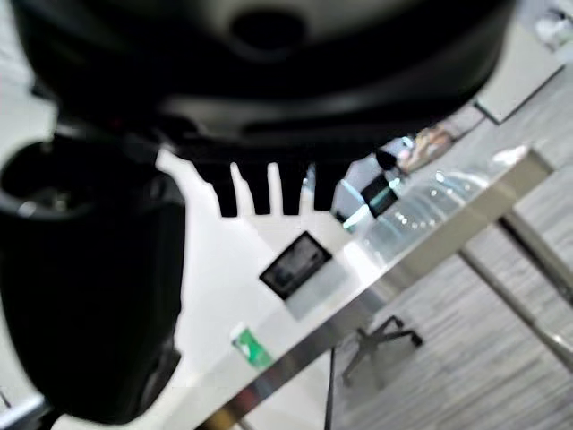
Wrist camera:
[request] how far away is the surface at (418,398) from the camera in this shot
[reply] Approximately 126.7 cm.
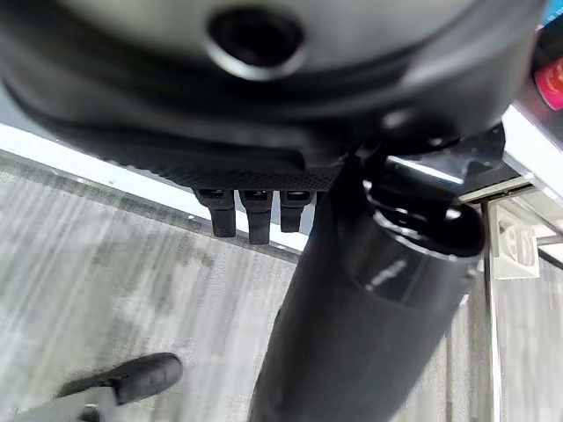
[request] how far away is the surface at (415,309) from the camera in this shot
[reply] Approximately 6.6 cm.
